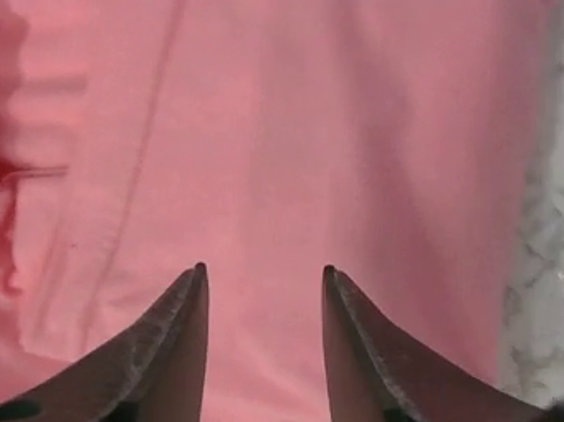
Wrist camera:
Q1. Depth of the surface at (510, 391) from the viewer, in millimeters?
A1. 204 mm

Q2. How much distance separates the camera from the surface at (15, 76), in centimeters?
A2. 25.1 cm

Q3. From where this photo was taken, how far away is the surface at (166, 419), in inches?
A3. 3.5 in

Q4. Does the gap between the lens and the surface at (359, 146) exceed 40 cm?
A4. No

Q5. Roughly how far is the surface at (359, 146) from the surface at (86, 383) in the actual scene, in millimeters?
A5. 138 mm

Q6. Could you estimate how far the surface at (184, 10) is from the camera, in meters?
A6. 0.222 m

